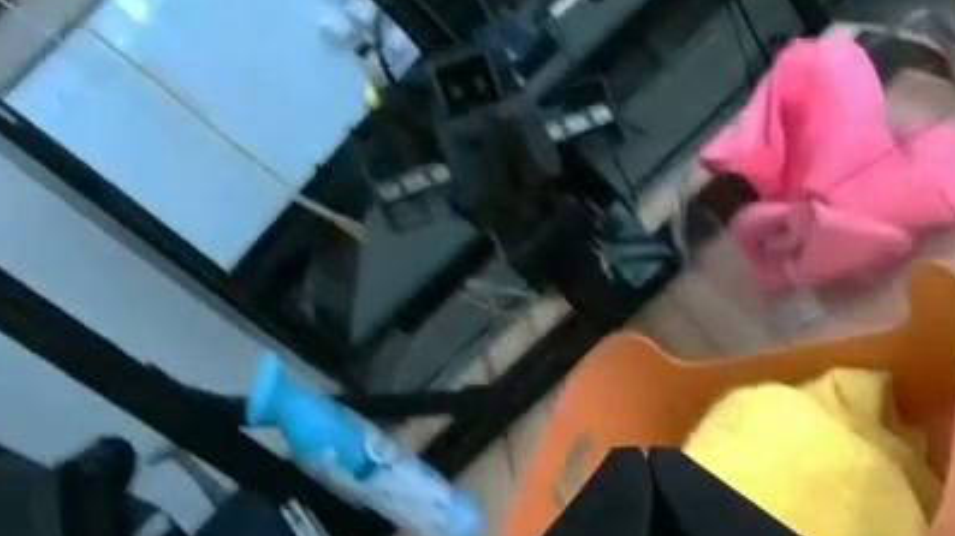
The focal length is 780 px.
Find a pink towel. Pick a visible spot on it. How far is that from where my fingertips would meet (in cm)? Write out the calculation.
Where the fingertips would meet: at (654, 482), depth ~ 10.9 cm
Pink towel: at (862, 186), depth ~ 55.8 cm
Forward = object depth - fingertip depth = 55.8 - 10.9 = 44.9 cm
Right of the fingertips ~ 19.3 cm
Down from the fingertips ~ -13.6 cm
Straight-line distance = sqrt(forward**2 + right**2 + down**2) = sqrt(44.9**2 + 19.3**2 + (-13.6)**2) = 50.7 cm
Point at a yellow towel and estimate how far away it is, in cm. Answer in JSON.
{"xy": [814, 450], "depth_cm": 40.3}
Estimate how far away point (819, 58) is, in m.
0.618
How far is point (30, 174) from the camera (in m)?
2.973
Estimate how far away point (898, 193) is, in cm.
55.2
